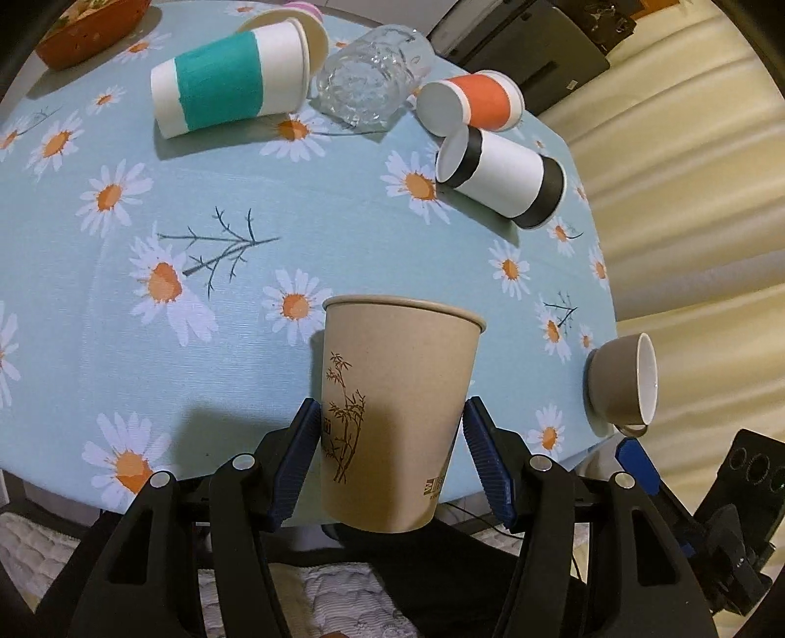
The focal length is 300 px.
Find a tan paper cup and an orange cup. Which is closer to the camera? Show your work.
Tan paper cup: at (399, 359), depth ≈ 9.7 cm
Orange cup: at (486, 100), depth ≈ 20.1 cm
Depths: 9.7 < 20.1
Closer to the camera: tan paper cup
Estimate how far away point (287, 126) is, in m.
0.17
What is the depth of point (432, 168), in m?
0.23
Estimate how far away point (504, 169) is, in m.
0.19
